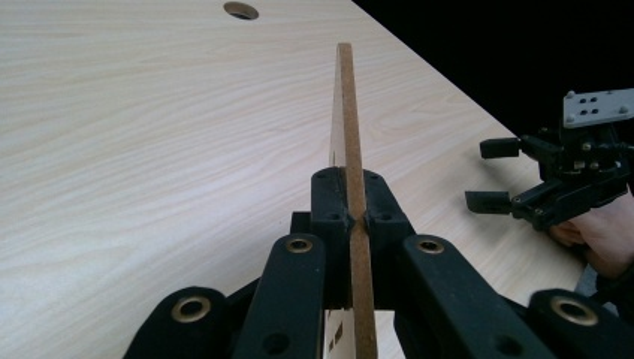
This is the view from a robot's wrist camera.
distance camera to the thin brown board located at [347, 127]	99 mm.
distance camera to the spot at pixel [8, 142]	234 mm.
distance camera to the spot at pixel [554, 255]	347 mm.
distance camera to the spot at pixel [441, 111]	461 mm.
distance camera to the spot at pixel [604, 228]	307 mm.
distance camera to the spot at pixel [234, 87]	351 mm.
